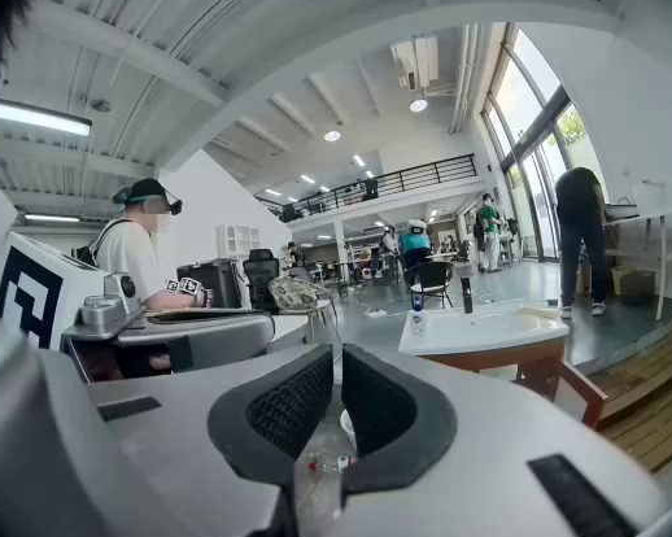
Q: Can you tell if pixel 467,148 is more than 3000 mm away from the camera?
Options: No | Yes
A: Yes
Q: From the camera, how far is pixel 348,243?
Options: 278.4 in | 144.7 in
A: 278.4 in
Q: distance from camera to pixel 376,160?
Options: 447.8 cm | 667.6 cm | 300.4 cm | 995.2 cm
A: 667.6 cm
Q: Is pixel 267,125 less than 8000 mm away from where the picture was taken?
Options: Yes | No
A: Yes
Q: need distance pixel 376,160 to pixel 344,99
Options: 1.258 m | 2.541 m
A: 2.541 m
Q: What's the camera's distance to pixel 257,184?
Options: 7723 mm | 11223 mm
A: 7723 mm
